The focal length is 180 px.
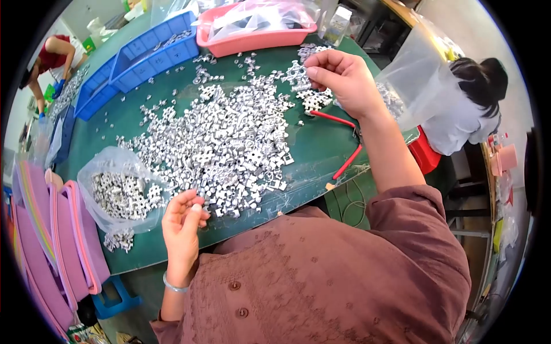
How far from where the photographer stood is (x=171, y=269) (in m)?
0.219

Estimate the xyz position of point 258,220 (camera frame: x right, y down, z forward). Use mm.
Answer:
(-20, 90, 321)

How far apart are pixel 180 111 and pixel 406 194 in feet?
1.595

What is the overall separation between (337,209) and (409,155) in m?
0.869

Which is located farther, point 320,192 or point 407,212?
point 320,192

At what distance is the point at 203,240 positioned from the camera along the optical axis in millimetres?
310

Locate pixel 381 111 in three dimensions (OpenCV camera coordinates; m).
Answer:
(0.140, -0.076, 0.178)

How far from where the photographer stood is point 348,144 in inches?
13.72

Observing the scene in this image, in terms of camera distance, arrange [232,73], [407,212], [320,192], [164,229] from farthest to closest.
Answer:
[232,73], [320,192], [164,229], [407,212]

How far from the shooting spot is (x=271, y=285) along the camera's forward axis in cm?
16.1

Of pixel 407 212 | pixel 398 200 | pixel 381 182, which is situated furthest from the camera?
pixel 381 182

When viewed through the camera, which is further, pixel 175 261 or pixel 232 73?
pixel 232 73

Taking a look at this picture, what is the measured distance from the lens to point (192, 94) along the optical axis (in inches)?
14.30

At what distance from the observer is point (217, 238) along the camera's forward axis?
1.023 ft

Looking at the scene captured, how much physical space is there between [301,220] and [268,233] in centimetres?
4.8

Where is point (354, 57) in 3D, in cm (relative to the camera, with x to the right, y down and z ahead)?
(10.5, -14.2, 16.5)

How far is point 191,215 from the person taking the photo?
240 millimetres

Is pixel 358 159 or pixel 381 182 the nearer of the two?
pixel 381 182

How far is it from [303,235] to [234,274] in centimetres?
9.8

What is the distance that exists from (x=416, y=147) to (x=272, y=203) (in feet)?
2.859

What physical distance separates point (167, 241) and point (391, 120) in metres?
0.362

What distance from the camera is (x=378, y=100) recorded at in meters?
0.174

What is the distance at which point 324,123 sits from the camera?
1.172ft
